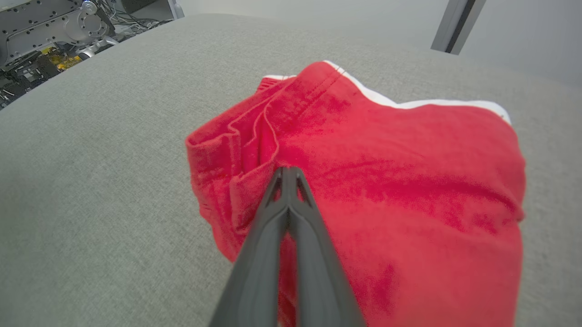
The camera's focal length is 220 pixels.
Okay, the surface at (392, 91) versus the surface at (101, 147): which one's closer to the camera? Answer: Of the surface at (392, 91) and the surface at (101, 147), the camera is closer to the surface at (101, 147).
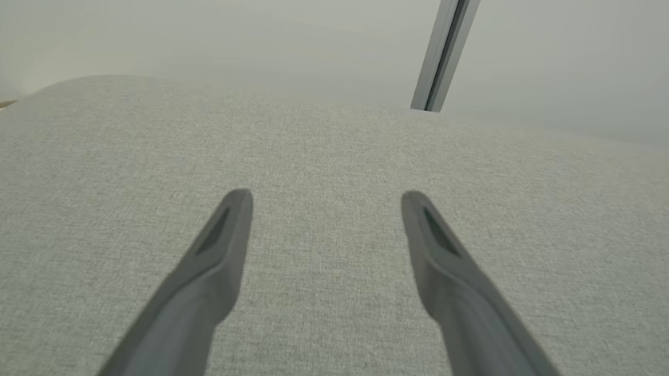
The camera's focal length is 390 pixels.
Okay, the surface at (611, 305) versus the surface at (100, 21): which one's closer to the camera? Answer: Of the surface at (611, 305) and the surface at (100, 21), the camera is closer to the surface at (611, 305).
